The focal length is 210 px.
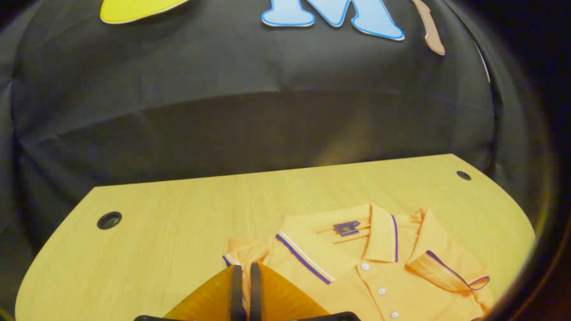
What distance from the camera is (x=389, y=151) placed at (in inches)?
20.02

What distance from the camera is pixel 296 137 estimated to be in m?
0.432

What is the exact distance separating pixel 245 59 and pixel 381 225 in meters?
0.383

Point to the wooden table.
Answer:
(168, 241)

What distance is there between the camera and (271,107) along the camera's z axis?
387mm

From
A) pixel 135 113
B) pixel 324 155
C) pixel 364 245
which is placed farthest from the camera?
pixel 324 155

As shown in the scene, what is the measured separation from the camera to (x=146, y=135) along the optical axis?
352mm

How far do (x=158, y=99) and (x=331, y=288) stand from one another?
17.35 inches

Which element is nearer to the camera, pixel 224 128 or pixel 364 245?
pixel 364 245

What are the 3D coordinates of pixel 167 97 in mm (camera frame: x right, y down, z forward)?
(-219, -144, 327)

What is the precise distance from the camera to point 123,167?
0.369m

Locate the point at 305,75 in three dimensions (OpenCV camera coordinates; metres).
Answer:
(0.046, -0.189, 0.370)

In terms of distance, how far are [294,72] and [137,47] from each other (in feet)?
1.041

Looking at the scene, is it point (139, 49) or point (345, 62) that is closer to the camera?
point (139, 49)

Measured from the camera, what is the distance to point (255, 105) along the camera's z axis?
1.237ft

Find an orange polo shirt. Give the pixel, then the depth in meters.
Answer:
(385, 299), 0.149 meters

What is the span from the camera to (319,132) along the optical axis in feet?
1.437

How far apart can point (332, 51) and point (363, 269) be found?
42.3 cm

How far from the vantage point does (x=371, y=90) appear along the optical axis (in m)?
0.414
